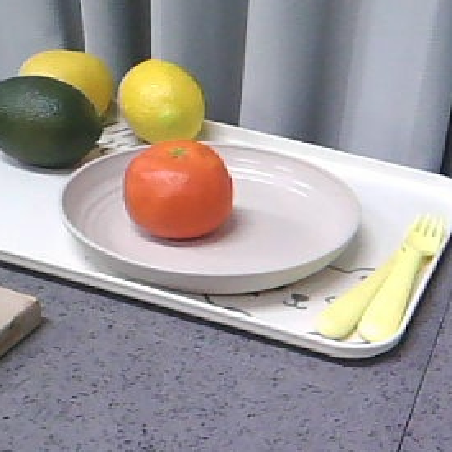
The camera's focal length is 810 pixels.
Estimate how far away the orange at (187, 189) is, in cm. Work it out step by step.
Actual span ≈ 6.8 cm
Edges: (124, 189), (232, 189)
Span in the image = 232 − 124 = 108 px
Depth = focal length × actual span ÷ span in the image = 810 × 6.8 ÷ 108 = 51.0 cm
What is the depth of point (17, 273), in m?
0.497
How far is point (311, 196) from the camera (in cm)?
60.9
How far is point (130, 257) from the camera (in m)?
0.517
